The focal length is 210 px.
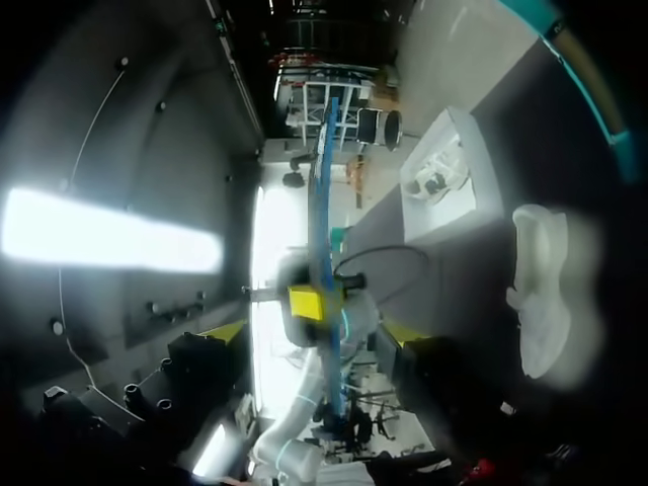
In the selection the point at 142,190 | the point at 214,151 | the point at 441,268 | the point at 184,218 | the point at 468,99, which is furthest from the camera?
the point at 214,151

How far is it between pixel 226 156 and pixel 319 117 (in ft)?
6.986

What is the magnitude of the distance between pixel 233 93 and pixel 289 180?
2.377 meters

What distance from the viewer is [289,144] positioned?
4880mm

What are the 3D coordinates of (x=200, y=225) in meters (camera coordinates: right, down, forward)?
(-2.201, -0.386, 3.615)

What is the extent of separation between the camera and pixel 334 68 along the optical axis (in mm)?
2421

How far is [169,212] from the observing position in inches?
103.43

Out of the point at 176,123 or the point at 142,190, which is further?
the point at 176,123

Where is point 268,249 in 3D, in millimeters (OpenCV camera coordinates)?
(-1125, 89, 4859)

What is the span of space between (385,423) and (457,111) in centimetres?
362.4

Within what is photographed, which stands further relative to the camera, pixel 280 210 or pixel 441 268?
pixel 280 210

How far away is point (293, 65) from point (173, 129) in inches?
77.58

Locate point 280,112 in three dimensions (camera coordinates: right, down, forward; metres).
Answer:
(-0.866, -3.139, 4.318)

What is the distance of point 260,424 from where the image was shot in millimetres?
4042

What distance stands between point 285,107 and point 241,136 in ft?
3.928

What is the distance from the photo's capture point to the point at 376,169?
3791mm

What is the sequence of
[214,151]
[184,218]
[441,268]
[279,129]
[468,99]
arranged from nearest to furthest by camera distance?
1. [441,268]
2. [468,99]
3. [184,218]
4. [214,151]
5. [279,129]

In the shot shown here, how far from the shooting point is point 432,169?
20.26 inches

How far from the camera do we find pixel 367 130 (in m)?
1.706

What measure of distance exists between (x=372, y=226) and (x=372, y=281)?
395 mm

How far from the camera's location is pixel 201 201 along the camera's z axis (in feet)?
11.620

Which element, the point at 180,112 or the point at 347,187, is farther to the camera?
the point at 347,187

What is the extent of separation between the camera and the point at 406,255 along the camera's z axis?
35.41 inches
